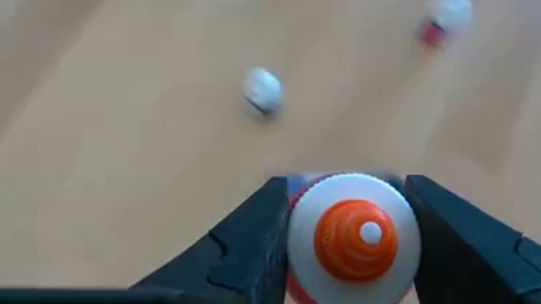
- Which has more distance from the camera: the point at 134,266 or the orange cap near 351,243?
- The point at 134,266.
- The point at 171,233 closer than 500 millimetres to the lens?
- Yes.
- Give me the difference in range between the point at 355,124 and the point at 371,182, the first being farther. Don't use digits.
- Two hundred one millimetres.
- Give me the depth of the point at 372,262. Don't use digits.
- Eighty-six millimetres.
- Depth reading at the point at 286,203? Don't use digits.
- Ninety millimetres.
